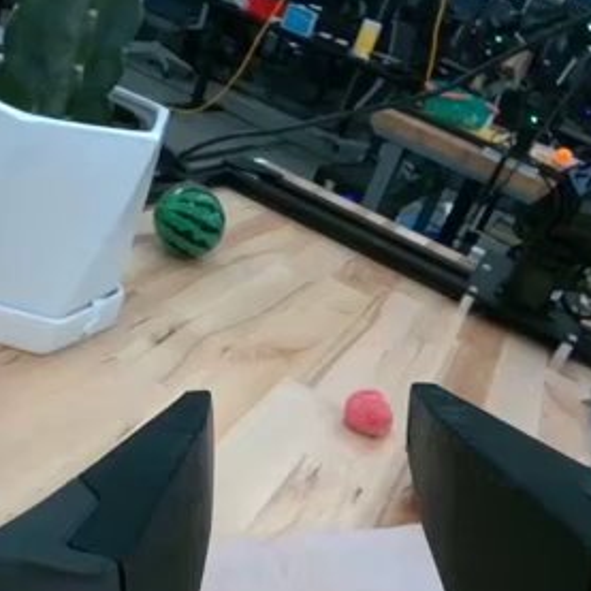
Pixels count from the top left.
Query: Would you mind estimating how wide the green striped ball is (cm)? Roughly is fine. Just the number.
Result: 6
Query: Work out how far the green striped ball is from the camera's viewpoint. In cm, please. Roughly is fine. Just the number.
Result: 58
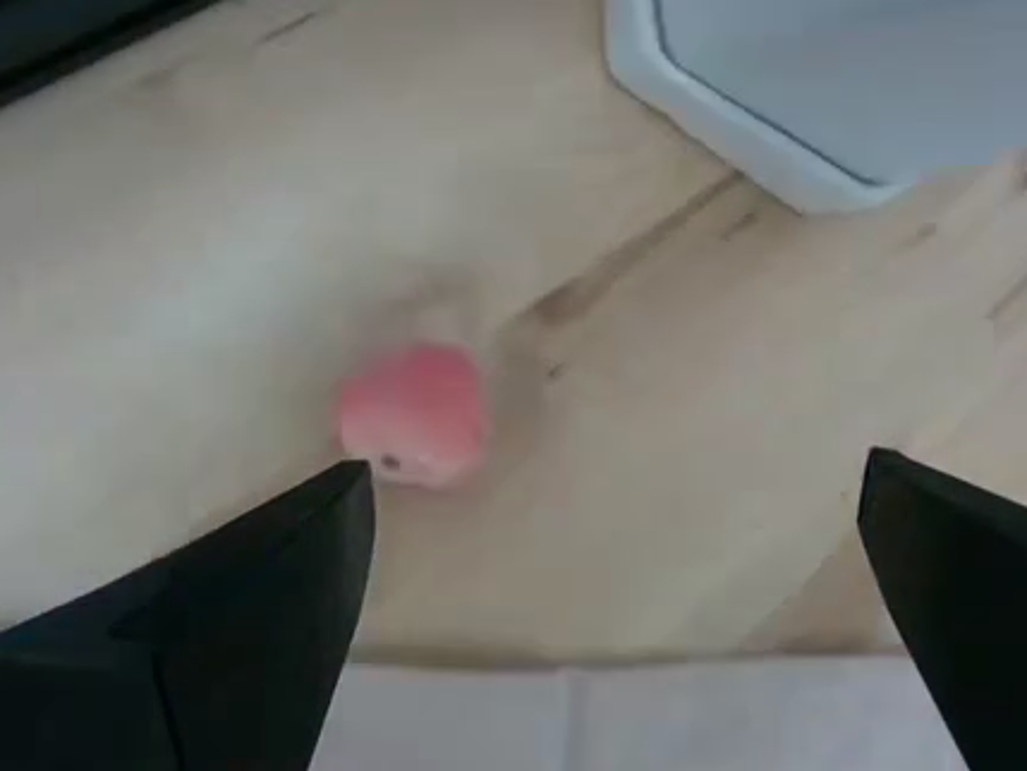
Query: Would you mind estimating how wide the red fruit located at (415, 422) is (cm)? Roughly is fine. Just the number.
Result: 3
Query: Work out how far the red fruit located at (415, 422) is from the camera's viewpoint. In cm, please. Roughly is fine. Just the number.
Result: 16
